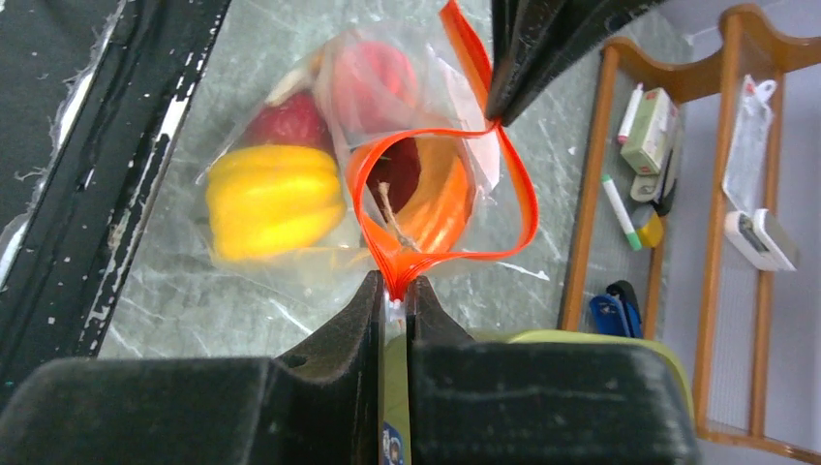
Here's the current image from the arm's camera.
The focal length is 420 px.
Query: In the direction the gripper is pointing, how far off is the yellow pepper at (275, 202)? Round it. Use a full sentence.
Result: Measured along the approach axis, the fingertips are short of the yellow pepper at (275, 202) by 11 cm.
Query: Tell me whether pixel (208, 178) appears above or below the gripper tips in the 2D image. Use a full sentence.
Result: In the 2D image, pixel (208, 178) is above the gripper tips.
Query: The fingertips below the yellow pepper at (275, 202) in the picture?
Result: Yes.
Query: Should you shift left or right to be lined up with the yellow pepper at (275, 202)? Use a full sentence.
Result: Relative to the gripper, the yellow pepper at (275, 202) is on the left.
